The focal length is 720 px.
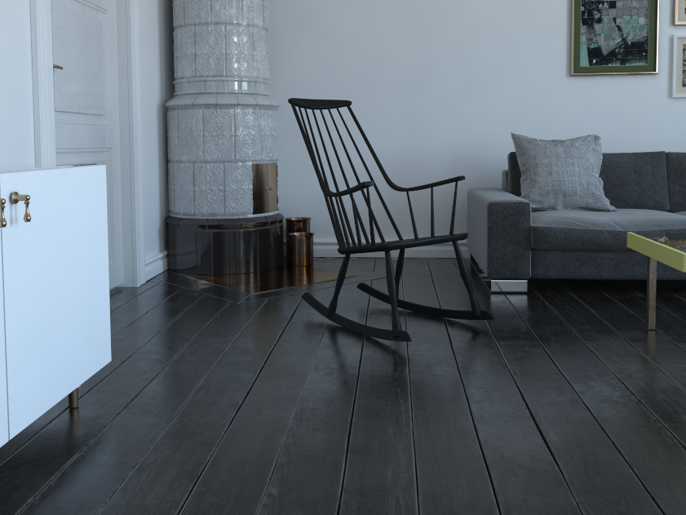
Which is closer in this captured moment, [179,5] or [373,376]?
[373,376]

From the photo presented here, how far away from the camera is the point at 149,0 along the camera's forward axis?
4.12 metres

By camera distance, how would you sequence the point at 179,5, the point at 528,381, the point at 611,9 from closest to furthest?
the point at 528,381
the point at 179,5
the point at 611,9

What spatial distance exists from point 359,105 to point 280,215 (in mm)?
941

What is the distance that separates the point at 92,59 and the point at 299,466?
251cm

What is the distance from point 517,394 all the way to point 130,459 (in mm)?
1178

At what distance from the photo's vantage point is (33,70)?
279 centimetres

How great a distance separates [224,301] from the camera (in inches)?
143

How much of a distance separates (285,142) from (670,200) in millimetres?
2469

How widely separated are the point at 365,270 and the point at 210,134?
1.25m

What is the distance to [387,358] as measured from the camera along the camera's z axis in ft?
8.82

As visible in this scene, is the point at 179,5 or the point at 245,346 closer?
the point at 245,346

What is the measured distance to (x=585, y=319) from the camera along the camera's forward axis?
10.6 feet

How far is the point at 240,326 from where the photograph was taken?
316 cm

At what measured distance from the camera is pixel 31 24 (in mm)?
2765

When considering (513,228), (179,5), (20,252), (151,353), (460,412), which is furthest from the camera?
(179,5)

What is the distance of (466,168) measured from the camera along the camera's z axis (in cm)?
483

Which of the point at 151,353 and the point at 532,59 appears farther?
the point at 532,59

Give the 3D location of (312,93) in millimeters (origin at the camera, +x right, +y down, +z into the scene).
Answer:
(-206, -1116, 4813)

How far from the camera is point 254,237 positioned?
14.4 feet

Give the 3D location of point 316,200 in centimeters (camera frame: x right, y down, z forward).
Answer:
(-18, -39, 493)

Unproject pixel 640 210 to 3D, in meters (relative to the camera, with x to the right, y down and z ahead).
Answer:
(1.69, -0.27, 4.09)

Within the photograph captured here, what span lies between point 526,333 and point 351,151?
2221 millimetres
